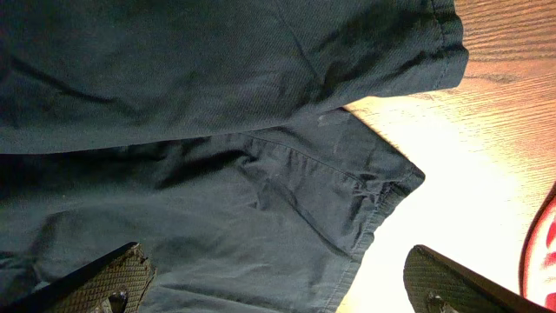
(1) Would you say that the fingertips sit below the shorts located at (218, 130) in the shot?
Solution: Yes.
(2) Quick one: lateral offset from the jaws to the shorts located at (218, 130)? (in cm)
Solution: Estimate: 3.2 cm to the left.
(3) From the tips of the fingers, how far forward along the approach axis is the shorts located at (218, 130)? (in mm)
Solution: 75 mm or so.
